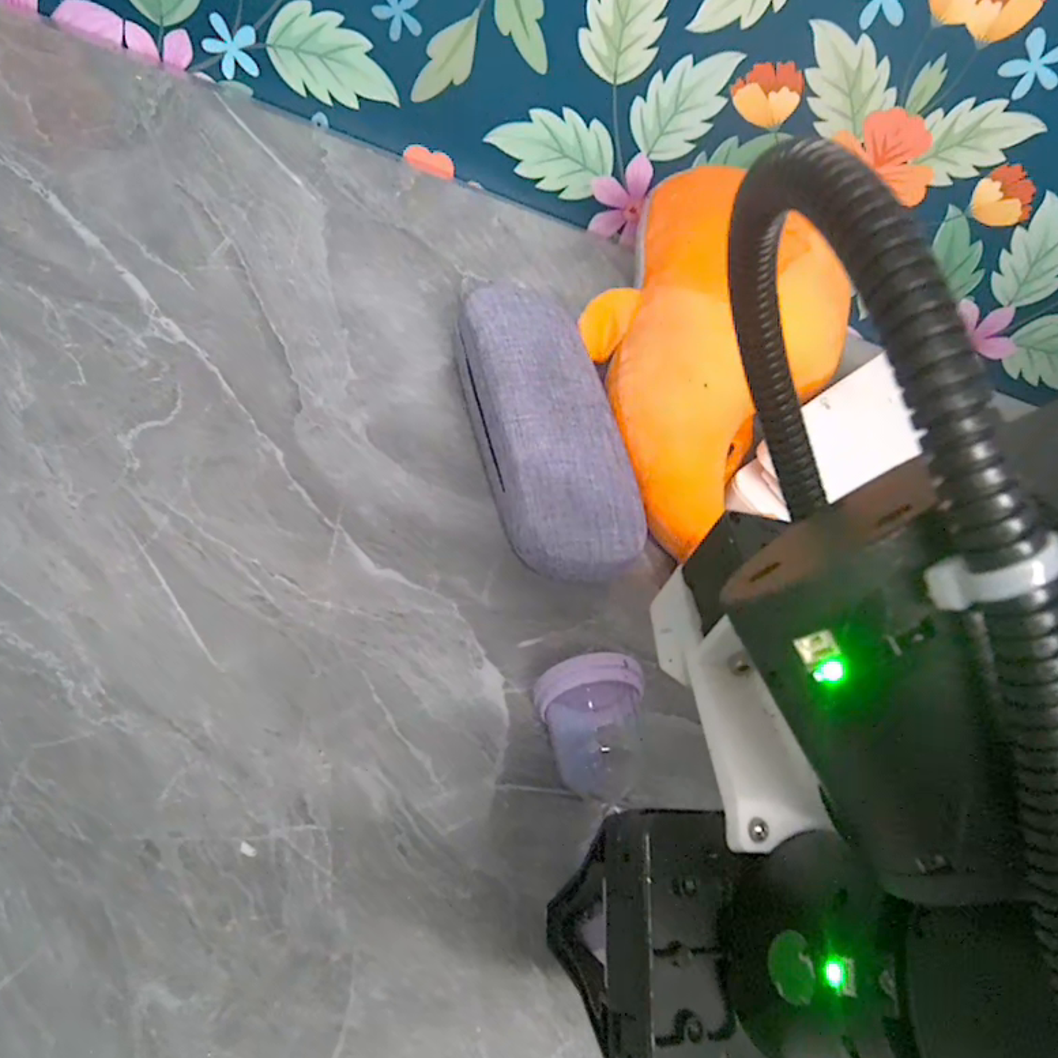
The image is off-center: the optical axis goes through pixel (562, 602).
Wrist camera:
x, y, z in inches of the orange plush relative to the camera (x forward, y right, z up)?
[17.0, 2.6, 5.0]

